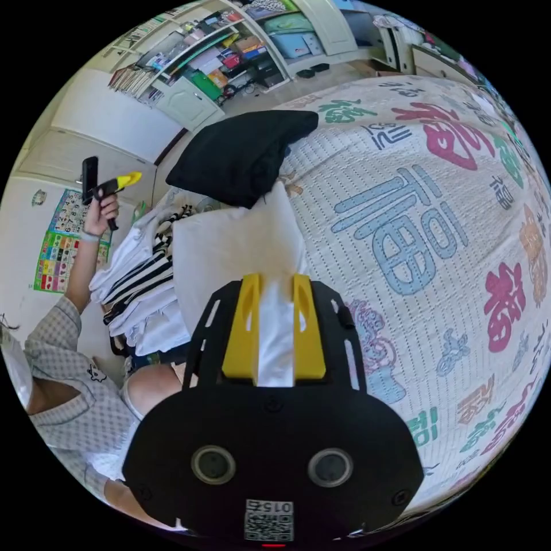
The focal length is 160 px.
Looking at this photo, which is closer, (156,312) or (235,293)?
(235,293)

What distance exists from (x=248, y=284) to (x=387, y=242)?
137 mm

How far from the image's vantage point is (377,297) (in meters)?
0.14

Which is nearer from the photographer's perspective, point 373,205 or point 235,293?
point 235,293

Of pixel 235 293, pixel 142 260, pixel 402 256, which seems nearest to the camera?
pixel 235 293

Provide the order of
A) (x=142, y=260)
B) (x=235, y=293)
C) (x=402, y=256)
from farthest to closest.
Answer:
1. (x=142, y=260)
2. (x=402, y=256)
3. (x=235, y=293)

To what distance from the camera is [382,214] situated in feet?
0.45

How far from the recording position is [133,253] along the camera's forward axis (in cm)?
16.3

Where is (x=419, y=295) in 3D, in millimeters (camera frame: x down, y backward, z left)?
(16, -119, -138)

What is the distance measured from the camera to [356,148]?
14.2 cm

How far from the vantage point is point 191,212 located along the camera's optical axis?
10.04 inches

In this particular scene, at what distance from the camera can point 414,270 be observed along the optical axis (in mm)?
122

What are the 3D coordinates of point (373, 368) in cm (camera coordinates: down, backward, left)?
(9.0, -13.1, -9.9)

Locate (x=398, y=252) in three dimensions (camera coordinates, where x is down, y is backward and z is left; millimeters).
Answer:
(-26, -130, -119)

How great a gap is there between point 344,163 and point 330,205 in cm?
6.1

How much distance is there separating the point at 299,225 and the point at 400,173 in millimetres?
137

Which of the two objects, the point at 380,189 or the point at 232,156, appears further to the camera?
the point at 232,156

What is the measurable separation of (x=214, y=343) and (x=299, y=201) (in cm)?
16.9

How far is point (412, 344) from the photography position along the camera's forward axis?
11.7 cm

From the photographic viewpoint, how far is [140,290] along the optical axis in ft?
0.55

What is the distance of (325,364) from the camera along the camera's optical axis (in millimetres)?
61

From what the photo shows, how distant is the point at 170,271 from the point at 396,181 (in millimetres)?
280

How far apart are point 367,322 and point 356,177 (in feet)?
0.51
